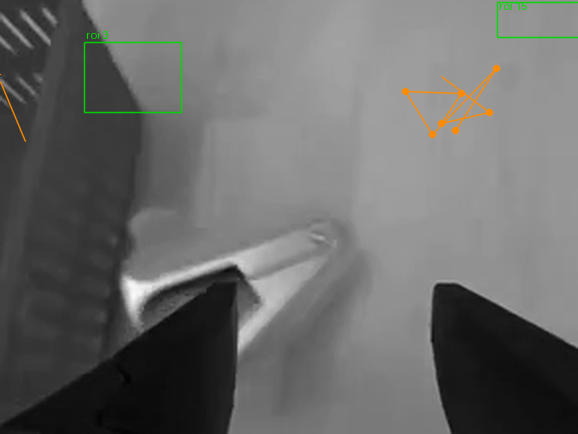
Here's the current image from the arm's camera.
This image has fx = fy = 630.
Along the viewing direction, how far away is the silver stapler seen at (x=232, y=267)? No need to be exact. The silver stapler seen at (x=232, y=267) sits about 0.15 m away.
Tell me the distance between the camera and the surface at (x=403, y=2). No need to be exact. Estimated at 0.18 m.
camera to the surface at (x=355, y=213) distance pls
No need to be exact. That's 0.17 m.
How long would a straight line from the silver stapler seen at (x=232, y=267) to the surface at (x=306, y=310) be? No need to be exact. roughly 0.02 m
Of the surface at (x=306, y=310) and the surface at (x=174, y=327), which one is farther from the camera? Looks like the surface at (x=306, y=310).
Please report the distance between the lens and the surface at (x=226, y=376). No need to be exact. Maybe 0.09 m.
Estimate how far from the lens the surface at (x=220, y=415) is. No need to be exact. 0.09 m or so.
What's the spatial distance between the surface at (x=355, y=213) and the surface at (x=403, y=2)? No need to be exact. Somewhere around 0.06 m.
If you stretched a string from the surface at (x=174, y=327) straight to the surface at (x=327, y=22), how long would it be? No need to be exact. The distance is about 0.13 m.
